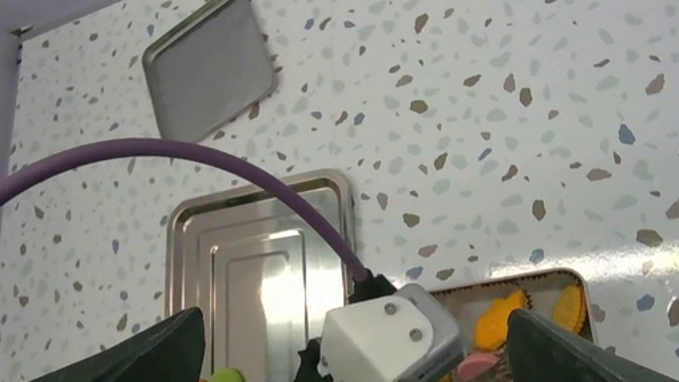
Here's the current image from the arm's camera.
Prompt: As seen from the camera, a string stretched from the orange fish-shaped cookie at (x=492, y=327) to the gripper would run in which direction, right or left?
Response: left

Prompt: Would a gripper nudging the orange fish-shaped cookie at (x=492, y=327) straight to the image's vertical midline push it right or left?
Response: left

